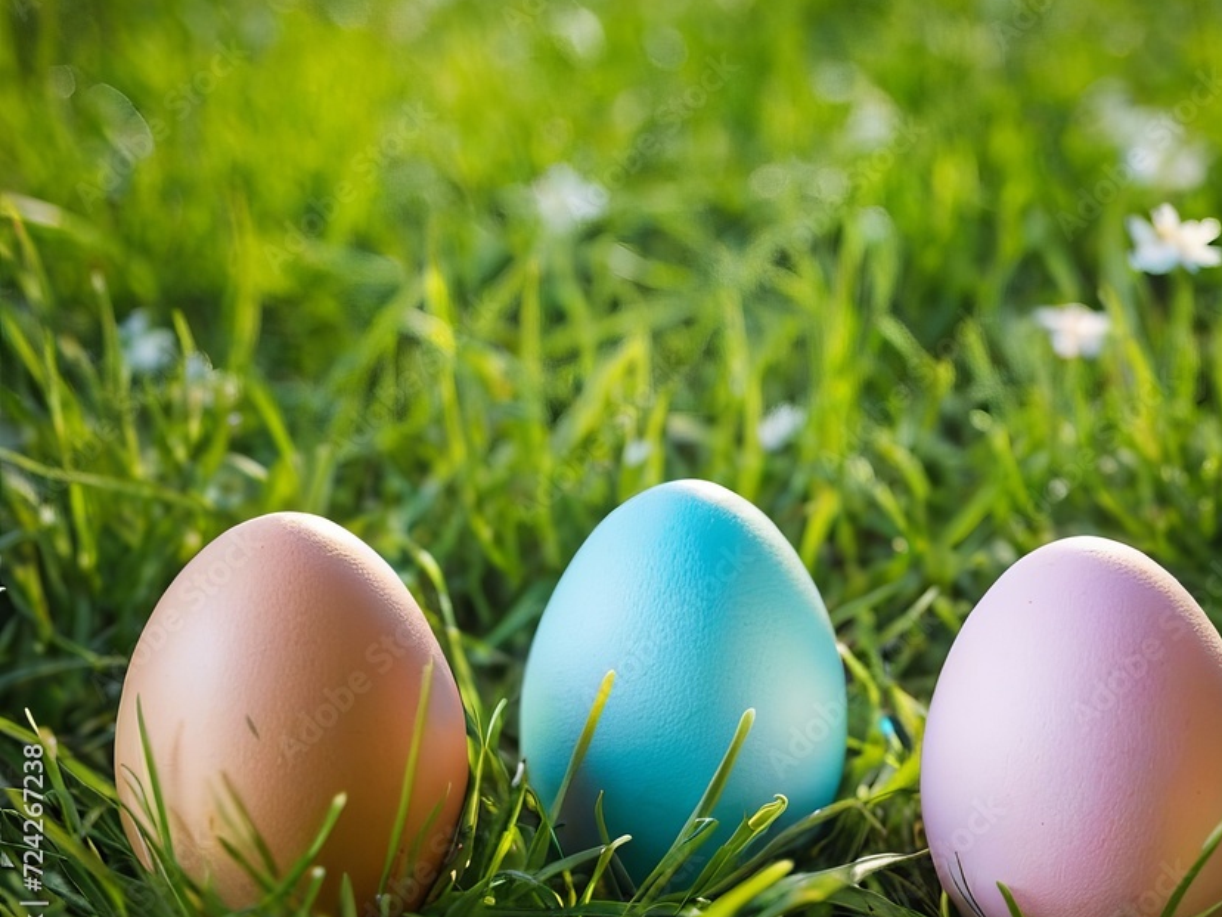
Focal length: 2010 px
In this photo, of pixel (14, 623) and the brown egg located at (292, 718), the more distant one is pixel (14, 623).
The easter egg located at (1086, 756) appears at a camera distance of 26 cm.
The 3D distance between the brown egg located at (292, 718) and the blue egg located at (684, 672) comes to 5 cm.
